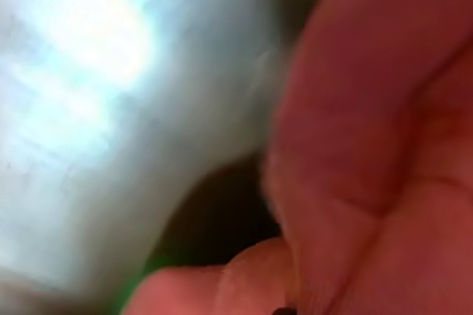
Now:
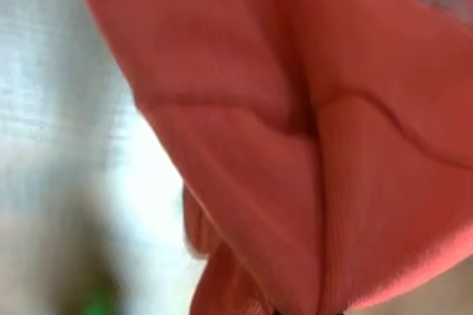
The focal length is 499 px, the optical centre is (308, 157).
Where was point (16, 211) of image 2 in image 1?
[186, 59]
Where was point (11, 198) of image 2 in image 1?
[197, 28]
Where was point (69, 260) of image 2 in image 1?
[203, 193]
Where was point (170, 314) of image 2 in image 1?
out of view
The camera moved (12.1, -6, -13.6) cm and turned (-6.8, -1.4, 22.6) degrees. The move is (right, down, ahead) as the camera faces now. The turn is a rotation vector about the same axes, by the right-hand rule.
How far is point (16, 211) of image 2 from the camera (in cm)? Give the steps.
Same point in image 1: (186, 59)
Lens distortion: small
With the camera's turn undone = (186, 59) rotated by (6.8, 1.4, -22.6) degrees = (155, 52)
Disparity in y = 52 - 211 = -159 px
Pixels from centre = 52 - 157 = -105 px
Depth = (focal length * move down - pixels from centre * move ahead) / disparity = (499 * (-6) - (-105) * (-13.6)) / (-159) = (-2994 - 1428) / (-159) = -4422 / (-159) = 27.8 cm
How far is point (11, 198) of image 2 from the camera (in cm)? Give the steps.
Same point in image 1: (197, 28)
Lens distortion: small
With the camera's turn undone = (197, 28) rotated by (6.8, 1.4, -22.6) degrees = (152, 18)
Disparity in y = 18 - 198 = -180 px
Pixels from centre = 18 - 157 = -139 px
Depth = (focal length * move down - pixels from centre * move ahead) / disparity = (499 * (-6) - (-139) * (-13.6)) / (-180) = (-2994 - 1890.4) / (-180) = -4884.4 / (-180) = 27.1 cm
